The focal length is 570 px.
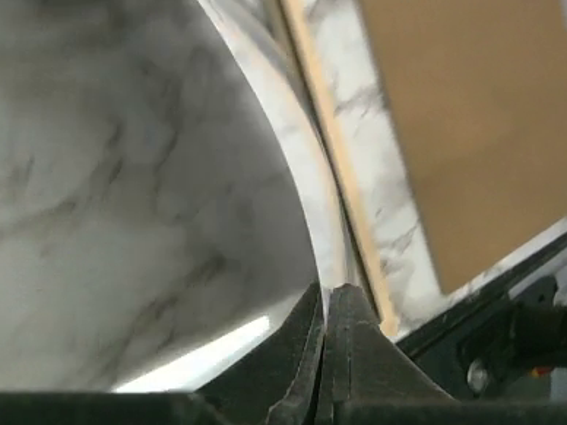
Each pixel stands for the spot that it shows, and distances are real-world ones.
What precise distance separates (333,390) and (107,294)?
27.6 centimetres

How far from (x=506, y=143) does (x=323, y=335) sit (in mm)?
561

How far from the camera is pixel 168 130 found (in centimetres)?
37.1

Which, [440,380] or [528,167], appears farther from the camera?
[528,167]

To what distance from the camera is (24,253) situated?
12.31 inches

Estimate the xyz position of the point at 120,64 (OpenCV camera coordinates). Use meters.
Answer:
(-0.096, -0.088, 0.358)

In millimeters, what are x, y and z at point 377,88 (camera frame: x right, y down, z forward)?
(82, -108, 494)

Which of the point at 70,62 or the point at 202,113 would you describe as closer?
the point at 70,62

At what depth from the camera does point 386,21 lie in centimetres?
50.9

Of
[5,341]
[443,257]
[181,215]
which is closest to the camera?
[5,341]

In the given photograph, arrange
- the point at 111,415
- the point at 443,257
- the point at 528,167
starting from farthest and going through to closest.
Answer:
the point at 528,167
the point at 443,257
the point at 111,415

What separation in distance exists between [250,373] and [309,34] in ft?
1.239

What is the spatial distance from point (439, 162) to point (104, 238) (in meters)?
0.317

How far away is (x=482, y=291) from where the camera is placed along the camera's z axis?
54.8 centimetres

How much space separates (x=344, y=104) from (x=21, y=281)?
0.887 ft

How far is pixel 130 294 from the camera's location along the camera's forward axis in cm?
34.2

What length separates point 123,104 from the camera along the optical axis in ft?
1.167

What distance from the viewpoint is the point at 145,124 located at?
0.362m

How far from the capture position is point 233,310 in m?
0.380

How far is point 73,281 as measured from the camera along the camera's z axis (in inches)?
12.79

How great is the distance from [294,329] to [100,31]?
0.977 feet

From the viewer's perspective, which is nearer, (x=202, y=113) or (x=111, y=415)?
(x=111, y=415)

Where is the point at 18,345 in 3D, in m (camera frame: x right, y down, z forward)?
(-0.133, 0.067, 0.305)
